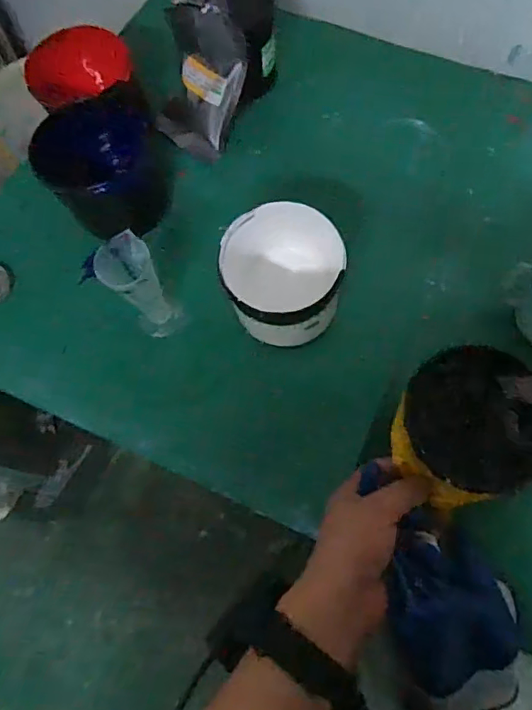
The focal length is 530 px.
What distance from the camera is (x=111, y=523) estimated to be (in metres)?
1.283

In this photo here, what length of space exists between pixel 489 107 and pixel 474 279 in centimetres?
26.2

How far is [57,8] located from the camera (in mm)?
1355

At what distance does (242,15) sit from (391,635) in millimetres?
649

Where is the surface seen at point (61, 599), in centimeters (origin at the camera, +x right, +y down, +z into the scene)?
(-43.5, 51.6, 125.8)

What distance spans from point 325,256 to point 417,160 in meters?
0.211

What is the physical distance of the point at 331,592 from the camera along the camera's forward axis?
17.05 inches

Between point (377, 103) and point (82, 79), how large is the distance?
38.5 centimetres

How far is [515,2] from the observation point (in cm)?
64.2

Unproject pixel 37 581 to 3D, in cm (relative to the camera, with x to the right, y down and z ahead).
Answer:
(-48.2, 47.2, 124.6)

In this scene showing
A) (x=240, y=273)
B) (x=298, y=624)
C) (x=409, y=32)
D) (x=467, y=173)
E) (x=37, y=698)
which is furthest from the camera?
(x=37, y=698)

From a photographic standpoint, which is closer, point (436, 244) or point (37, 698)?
point (436, 244)

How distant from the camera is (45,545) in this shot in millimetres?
1252

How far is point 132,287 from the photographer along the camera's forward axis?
1.738ft

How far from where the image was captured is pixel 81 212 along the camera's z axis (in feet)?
2.040

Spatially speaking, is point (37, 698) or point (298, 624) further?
point (37, 698)

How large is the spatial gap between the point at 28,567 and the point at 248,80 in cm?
107.5

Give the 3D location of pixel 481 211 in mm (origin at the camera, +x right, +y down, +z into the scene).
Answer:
(273, -182, 635)

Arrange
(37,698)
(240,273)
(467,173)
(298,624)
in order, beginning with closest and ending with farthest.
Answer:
(298,624) < (240,273) < (467,173) < (37,698)

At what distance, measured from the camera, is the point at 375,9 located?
2.543 feet

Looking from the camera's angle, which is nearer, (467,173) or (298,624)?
(298,624)

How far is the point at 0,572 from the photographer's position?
1163 mm

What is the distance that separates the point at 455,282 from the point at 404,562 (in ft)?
1.066
